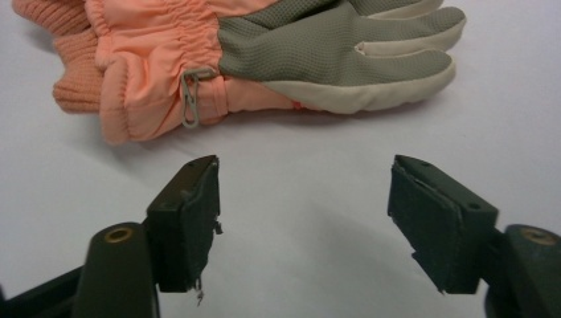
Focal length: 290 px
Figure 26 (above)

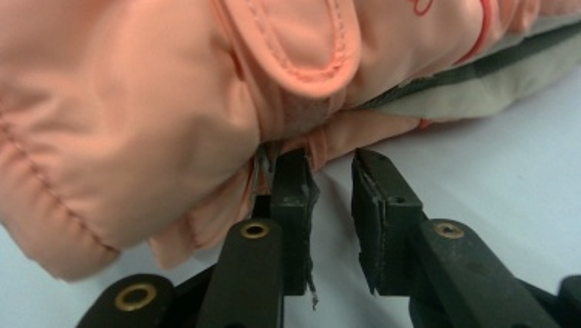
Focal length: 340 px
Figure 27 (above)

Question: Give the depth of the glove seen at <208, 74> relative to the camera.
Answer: 2.7 inches

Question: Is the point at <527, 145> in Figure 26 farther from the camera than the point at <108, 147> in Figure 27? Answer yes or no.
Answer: yes

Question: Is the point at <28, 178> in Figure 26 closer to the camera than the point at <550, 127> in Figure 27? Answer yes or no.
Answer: no

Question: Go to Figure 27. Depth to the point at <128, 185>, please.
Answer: 2.8 inches

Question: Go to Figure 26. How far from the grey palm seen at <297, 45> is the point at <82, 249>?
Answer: 5.6 inches

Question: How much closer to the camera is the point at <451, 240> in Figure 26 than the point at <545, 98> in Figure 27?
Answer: 2.4 inches

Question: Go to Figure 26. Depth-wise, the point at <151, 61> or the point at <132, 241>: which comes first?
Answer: the point at <132, 241>

